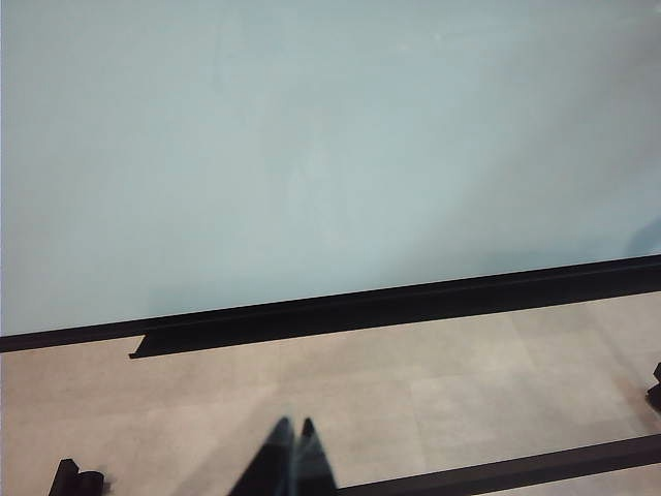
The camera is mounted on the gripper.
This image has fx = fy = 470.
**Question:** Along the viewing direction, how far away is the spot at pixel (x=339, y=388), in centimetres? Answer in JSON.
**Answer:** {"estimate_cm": 48.3}

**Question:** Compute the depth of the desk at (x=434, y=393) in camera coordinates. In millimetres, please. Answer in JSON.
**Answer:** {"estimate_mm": 468}

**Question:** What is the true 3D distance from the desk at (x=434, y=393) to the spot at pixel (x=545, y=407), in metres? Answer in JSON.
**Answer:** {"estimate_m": 0.103}

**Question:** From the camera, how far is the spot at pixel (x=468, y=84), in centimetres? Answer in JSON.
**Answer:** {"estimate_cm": 43.8}

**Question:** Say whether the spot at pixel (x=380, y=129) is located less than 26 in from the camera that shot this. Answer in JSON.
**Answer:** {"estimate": true}

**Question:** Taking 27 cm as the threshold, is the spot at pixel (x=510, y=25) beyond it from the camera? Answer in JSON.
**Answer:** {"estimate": true}

